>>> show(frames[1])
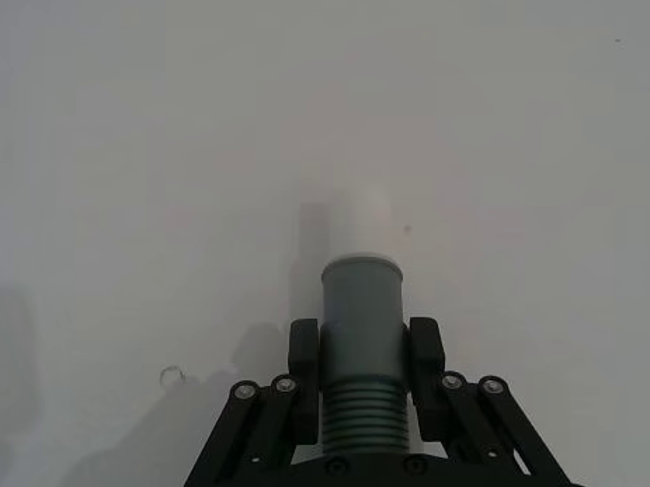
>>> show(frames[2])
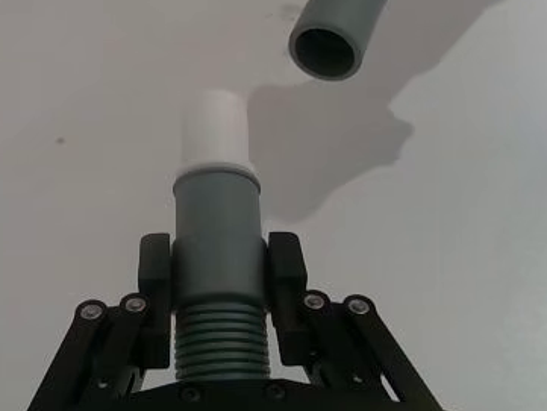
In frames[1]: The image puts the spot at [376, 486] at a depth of 9.7 centimetres.
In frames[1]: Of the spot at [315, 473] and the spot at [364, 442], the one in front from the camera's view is the spot at [315, 473].
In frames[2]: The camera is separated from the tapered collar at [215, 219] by 16.4 centimetres.
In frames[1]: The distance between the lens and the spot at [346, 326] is 15.4 centimetres.
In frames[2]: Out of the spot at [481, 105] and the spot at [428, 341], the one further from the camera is the spot at [481, 105].
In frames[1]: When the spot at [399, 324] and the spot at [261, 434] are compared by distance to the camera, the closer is the spot at [261, 434].
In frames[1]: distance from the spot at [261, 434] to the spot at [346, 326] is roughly 4.1 centimetres
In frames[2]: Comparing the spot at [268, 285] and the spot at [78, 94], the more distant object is the spot at [78, 94].
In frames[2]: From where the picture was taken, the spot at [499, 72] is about 40.3 centimetres away.
